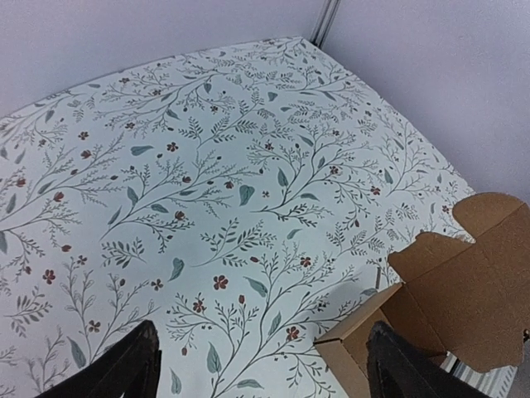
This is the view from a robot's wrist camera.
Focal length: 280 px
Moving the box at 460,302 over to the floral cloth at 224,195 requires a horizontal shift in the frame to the left.
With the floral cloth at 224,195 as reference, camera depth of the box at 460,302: closer.
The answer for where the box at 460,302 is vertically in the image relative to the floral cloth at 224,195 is down.
